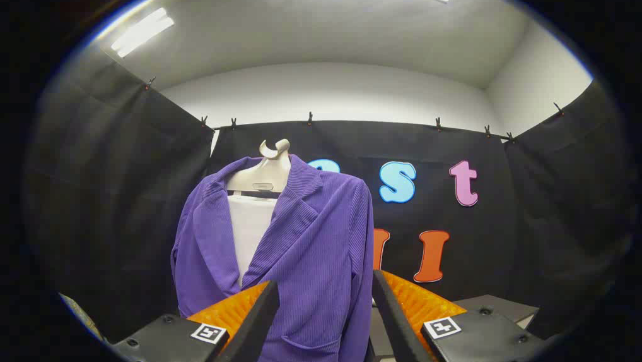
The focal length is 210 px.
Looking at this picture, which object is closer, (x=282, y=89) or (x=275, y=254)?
(x=275, y=254)

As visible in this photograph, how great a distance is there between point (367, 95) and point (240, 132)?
1248 mm

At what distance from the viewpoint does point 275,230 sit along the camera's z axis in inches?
13.93

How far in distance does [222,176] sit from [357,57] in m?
2.250

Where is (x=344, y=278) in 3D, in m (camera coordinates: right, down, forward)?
(0.038, 0.188, 0.309)

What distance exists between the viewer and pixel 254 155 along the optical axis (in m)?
1.224

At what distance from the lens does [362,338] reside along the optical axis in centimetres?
27.7

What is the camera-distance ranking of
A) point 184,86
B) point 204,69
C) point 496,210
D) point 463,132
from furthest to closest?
point 184,86 → point 204,69 → point 463,132 → point 496,210

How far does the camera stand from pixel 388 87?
183.3 centimetres

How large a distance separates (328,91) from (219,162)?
1290 millimetres

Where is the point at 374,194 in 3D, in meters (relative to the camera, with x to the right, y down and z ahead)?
(0.271, 0.074, 1.010)

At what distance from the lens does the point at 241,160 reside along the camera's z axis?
47.4 cm

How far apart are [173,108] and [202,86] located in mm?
1762

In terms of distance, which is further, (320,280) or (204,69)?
(204,69)

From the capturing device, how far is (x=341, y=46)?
176.8 centimetres

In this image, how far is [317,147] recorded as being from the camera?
1184 mm

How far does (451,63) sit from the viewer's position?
5.199ft

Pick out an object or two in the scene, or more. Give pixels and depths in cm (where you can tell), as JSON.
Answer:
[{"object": "purple ribbed jacket", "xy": [303, 246], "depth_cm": 33.9}, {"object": "pale hanger", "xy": [263, 172]}, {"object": "white panel", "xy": [250, 230], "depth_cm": 37.6}]
